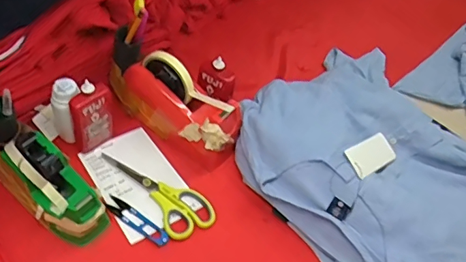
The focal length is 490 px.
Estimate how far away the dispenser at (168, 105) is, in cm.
72.4
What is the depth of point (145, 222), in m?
0.66
